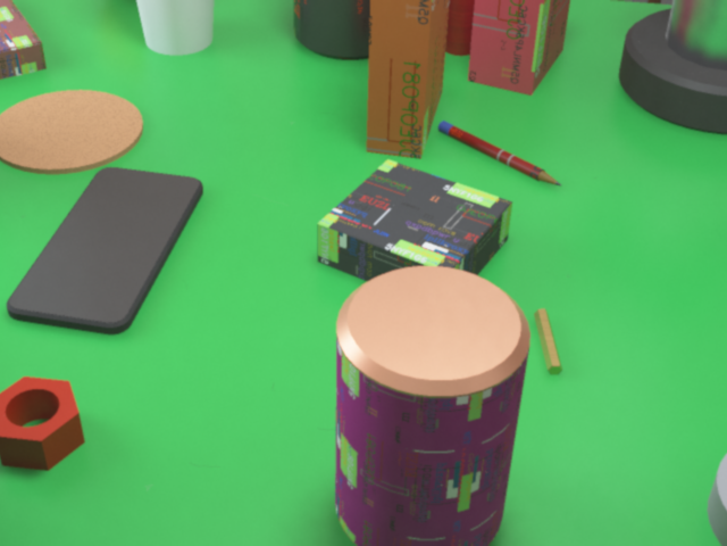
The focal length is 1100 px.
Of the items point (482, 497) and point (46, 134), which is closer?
point (482, 497)

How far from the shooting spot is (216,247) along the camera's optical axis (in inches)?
24.86

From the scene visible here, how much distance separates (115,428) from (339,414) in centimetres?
13.8

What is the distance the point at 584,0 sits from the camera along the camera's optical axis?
0.901 metres

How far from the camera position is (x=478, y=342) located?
40.8 cm

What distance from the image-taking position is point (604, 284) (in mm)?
612

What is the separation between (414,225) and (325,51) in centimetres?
25.0

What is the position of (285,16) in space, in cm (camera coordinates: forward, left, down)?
(86.8, 6.2, -20.3)

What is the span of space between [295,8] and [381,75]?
165mm

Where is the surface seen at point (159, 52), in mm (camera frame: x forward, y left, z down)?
(816, 153, -164)

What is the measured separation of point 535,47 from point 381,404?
0.419 meters

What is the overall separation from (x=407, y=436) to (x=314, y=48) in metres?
0.465

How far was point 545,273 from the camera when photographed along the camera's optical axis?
2.031 feet

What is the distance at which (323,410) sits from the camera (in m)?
0.532

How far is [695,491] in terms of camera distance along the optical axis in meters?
0.498

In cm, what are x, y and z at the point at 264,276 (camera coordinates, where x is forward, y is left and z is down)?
(61.1, 5.6, 0.2)

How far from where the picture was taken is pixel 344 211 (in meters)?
0.613

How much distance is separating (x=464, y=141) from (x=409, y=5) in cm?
11.0

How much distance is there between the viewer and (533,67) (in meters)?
0.762
